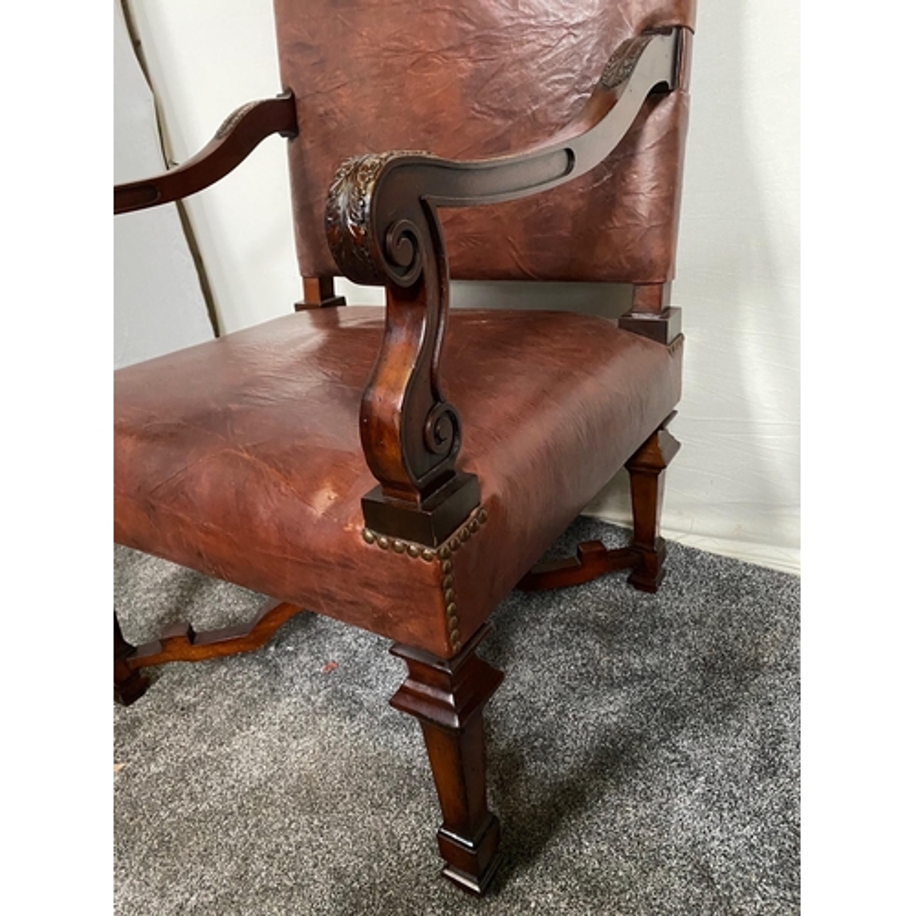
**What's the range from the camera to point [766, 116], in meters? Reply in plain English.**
Point [766, 116] sits 1.528 m from the camera.

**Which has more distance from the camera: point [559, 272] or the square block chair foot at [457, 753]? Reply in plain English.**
Of the square block chair foot at [457, 753] and point [559, 272], the one sitting further away is point [559, 272].

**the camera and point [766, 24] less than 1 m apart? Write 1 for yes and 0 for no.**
0

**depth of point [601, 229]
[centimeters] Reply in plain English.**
Point [601, 229] is at a depth of 139.9 cm.

